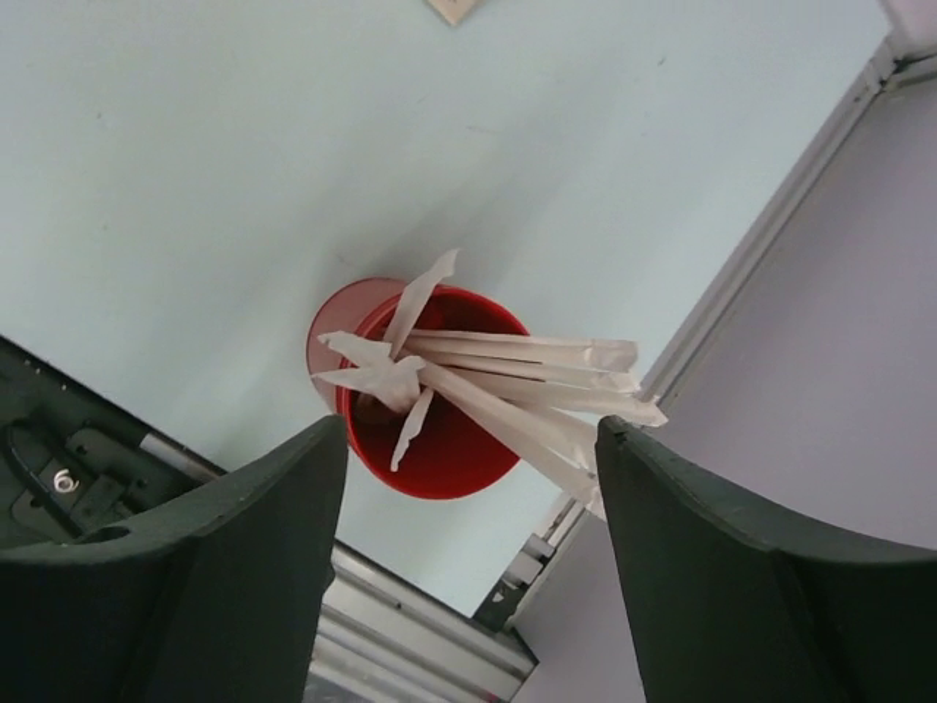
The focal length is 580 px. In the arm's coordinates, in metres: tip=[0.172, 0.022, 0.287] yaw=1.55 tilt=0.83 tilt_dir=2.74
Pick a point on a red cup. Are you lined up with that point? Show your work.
Red cup: pixel (454, 460)
Where the gripper would land if lowered vertically: (326, 331)
Offset right in the image: about 0.052 m
Offset up in the image: about -0.065 m
Image right, in the arm's axes = (cos(yaw), sin(yaw)) = (cos(1.55), sin(1.55)) = (0.021, 1.000)
Image up, in the arm's axes = (-sin(yaw), cos(yaw)) = (-1.000, 0.021)
Move = offset right * image right + offset up * image up = 0.052 * (0.021, 1.000) + (-0.065) * (-1.000, 0.021) = (0.066, 0.051) m
Goal = tip + move = (0.172, 0.022) + (0.066, 0.051) = (0.238, 0.073) m
Distance to move = sqrt(0.066^2 + 0.051^2) = 0.083 m
Lined up (within 0.02 m)? 0.083 >= 0.02, so no
